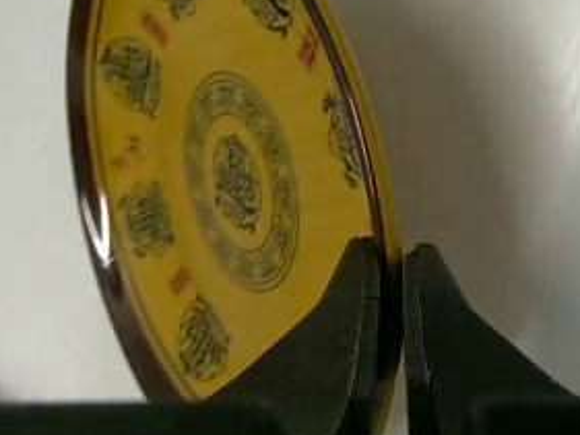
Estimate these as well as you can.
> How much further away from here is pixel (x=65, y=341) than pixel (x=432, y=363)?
20.3 cm
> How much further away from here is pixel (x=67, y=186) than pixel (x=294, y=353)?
18.4 cm
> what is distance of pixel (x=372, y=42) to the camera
21.3 cm
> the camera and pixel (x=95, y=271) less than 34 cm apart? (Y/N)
Y
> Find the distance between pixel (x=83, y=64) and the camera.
22.0 cm
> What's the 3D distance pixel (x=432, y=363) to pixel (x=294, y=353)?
1.6 cm
